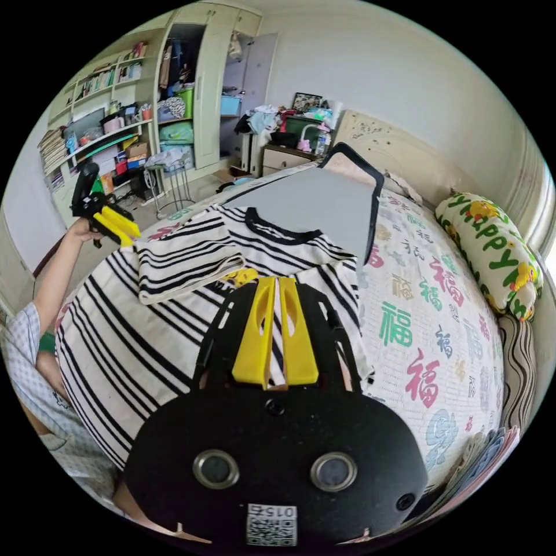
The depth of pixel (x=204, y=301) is 26 centimetres.
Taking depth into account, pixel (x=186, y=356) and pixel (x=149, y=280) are 17 centimetres apart.
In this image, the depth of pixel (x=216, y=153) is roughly 171 centimetres.
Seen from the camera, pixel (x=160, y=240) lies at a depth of 34 centimetres.
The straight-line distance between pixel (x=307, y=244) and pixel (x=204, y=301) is 25 centimetres.
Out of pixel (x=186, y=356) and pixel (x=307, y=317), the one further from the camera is pixel (x=186, y=356).
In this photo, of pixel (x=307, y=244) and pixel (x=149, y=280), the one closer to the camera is pixel (x=149, y=280).
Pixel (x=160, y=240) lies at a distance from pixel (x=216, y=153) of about 220 centimetres.
